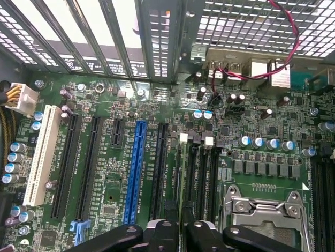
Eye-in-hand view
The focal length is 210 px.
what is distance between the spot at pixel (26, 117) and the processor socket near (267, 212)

23.6 centimetres

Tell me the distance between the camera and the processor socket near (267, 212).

17.7 centimetres

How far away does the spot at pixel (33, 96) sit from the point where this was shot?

19.5 centimetres

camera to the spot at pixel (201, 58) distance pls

19.0 centimetres

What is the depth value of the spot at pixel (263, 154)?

19.6 centimetres

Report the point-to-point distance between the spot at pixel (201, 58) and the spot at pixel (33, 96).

15.9 centimetres

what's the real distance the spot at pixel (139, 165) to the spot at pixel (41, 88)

12.4 centimetres

